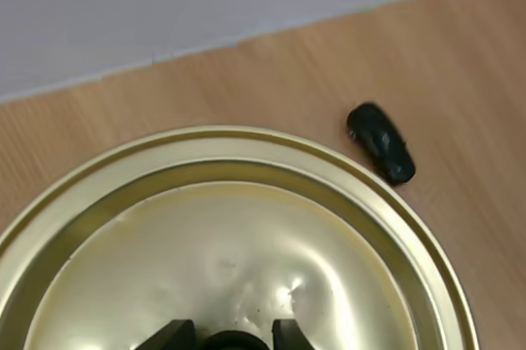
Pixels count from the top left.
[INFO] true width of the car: 1.1 inches
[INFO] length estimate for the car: 2.6 inches
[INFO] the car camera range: 12.0 inches
